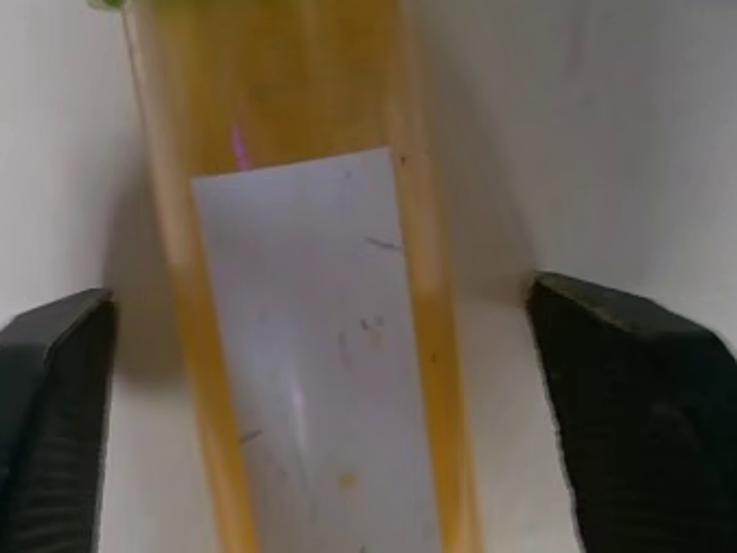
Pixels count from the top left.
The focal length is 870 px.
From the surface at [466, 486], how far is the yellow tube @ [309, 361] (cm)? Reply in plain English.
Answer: That's roughly 2.9 cm.
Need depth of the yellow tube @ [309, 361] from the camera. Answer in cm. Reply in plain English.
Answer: 8.5 cm.
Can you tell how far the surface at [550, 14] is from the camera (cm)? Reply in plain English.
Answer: Maybe 10.2 cm.
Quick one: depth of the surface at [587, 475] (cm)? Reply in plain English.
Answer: That's 9.7 cm.
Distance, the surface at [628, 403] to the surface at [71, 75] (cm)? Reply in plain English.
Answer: Around 6.9 cm.
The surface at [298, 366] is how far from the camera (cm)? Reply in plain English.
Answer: Close to 8.5 cm.
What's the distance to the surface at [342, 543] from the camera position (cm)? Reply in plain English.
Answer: 9.1 cm, roughly.
